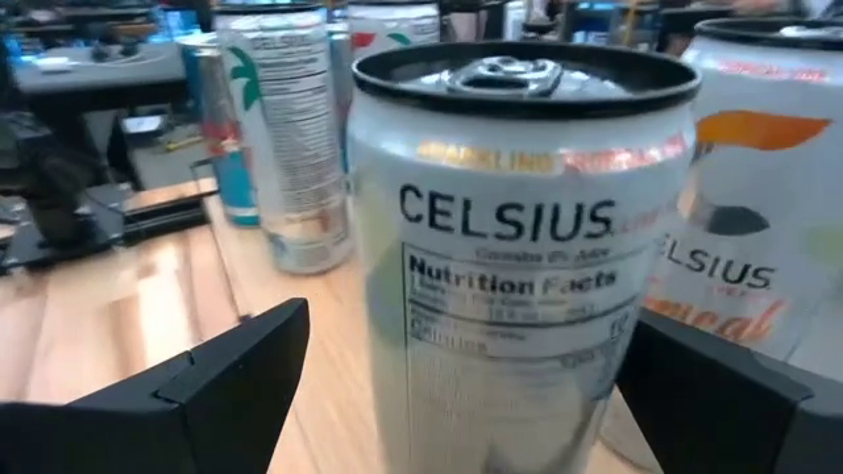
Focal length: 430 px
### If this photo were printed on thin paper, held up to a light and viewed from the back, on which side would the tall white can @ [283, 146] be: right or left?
Right.

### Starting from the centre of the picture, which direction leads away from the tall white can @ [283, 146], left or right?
Right.

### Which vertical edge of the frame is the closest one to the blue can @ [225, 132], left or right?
Left.

